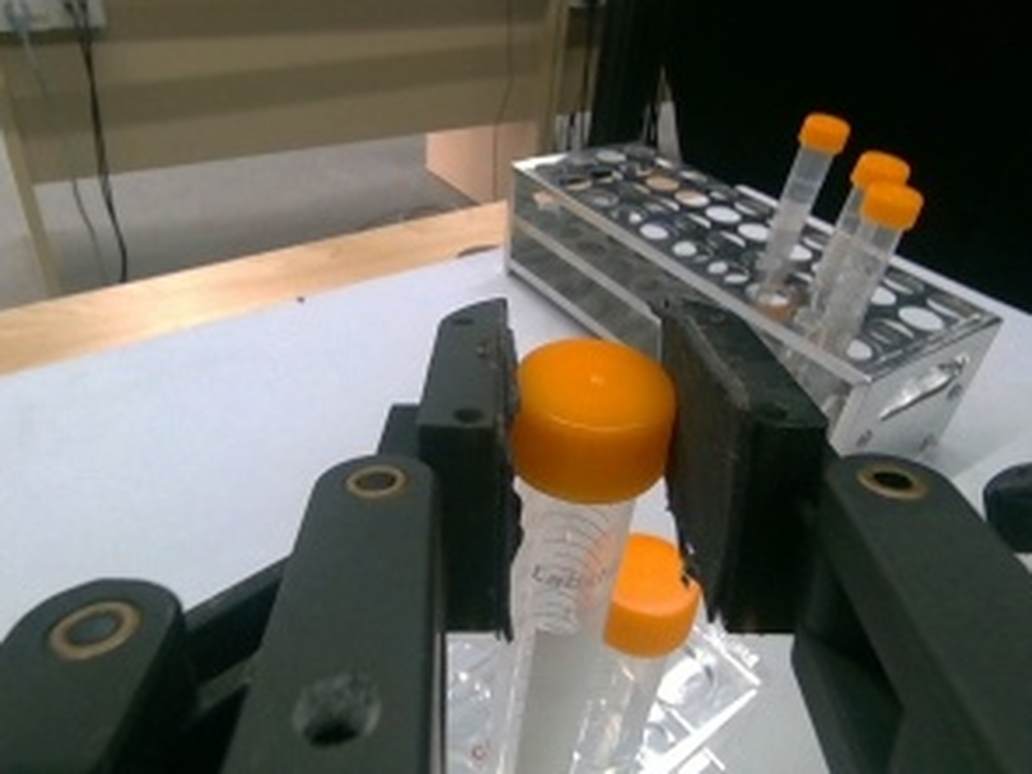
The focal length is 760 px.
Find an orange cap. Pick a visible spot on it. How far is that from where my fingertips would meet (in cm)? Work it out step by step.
Where the fingertips would meet: at (574, 367), depth ≈ 11.2 cm
Orange cap: at (652, 600), depth ≈ 13.2 cm
Ahead = object depth - fingertip depth = 13.2 - 11.2 = 2.0 cm
Right of the fingertips ≈ 1.5 cm
Down from the fingertips ≈ 4.1 cm
Distance = sqrt(ahead^2 + right^2 + down^2) = sqrt(2.0^2 + 1.5^2 + 4.1^2) = 4.8 cm
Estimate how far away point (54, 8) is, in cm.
126.0
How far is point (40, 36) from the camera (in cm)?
126.9
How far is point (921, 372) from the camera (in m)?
0.310
